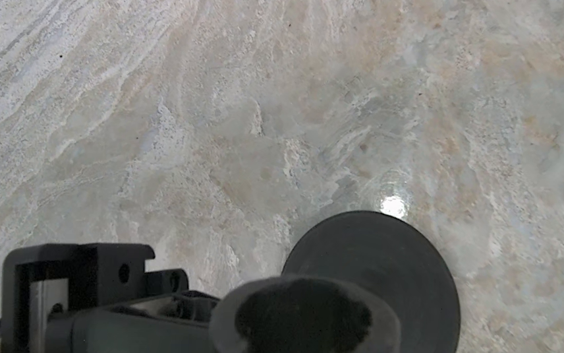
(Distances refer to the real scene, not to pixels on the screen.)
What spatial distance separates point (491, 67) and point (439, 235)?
11.1cm

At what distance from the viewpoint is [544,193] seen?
27.4 centimetres

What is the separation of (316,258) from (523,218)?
13.3cm

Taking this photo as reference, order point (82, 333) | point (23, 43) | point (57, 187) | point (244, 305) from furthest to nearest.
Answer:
point (23, 43) > point (57, 187) > point (82, 333) > point (244, 305)

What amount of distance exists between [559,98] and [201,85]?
252 millimetres

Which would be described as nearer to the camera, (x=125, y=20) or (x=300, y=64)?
(x=300, y=64)

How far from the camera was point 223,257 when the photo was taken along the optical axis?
32.2 cm

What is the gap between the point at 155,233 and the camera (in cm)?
33.8

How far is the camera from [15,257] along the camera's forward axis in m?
0.140

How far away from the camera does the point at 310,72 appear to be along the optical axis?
0.324 metres

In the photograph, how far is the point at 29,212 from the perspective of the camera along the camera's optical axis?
0.370 m

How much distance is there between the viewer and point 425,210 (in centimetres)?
29.1

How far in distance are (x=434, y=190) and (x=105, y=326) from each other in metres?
0.223

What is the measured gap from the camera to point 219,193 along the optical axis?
330 millimetres

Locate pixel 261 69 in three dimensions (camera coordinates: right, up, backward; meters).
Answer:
(-0.016, 0.077, -0.334)

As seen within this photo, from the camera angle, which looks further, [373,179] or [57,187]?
[57,187]

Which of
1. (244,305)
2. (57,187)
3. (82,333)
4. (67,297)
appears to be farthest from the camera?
(57,187)

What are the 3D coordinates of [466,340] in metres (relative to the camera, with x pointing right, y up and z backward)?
(0.112, -0.093, -0.275)

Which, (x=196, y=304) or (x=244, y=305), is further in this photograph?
(x=196, y=304)

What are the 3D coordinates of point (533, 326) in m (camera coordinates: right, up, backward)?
(0.150, -0.083, -0.266)

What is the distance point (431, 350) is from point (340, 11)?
0.737 feet

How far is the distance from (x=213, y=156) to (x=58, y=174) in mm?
135

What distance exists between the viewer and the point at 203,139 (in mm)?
339
